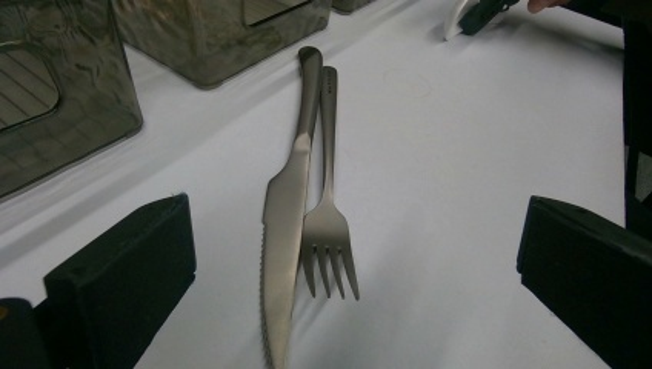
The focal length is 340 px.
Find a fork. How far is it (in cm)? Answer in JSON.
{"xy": [325, 236], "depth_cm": 16.3}
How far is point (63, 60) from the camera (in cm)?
13.6
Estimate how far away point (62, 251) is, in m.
0.140
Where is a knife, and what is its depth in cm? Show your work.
Location: (283, 212)
Opposite edges: (264, 204), (304, 209)
Apparent size = √((304 - 264)² + (209 - 204)²) = 40 px
Actual size ≈ 2.0 cm
Depth = focal length × actual size / apparent size = 340 × 2.0 / 40 = 17.0 cm
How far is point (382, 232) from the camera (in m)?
0.173
